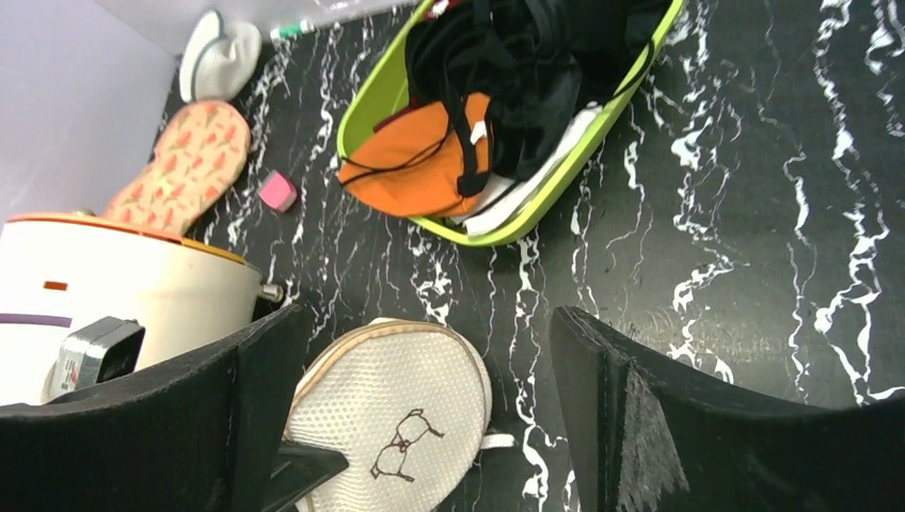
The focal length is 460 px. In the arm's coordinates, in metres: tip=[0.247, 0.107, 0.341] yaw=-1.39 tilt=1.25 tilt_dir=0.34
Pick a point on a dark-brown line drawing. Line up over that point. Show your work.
Dark-brown line drawing: at (413, 427)
Going straight down, the gripper lands at: (583, 384)
Error right in the image ≈ -0.097 m
Error up in the image ≈ -0.035 m
Image right, in the arm's axes = (cos(yaw), sin(yaw)) = (cos(-1.39), sin(-1.39)) = (0.180, -0.984)
Image up, in the arm's axes = (-sin(yaw), cos(yaw)) = (0.984, 0.180)
Move = error right × image right + error up × image up = -0.097 × (0.180, -0.984) + (-0.035) × (0.984, 0.180) = (-0.052, 0.089) m
Goal = tip + move = (0.247, 0.107) + (-0.052, 0.089) = (0.195, 0.196) m
Length of the move = √((-0.052)² + 0.089²) = 0.103 m
Lined up already (within 0.02 m)? 0.103 ≥ 0.02, so no
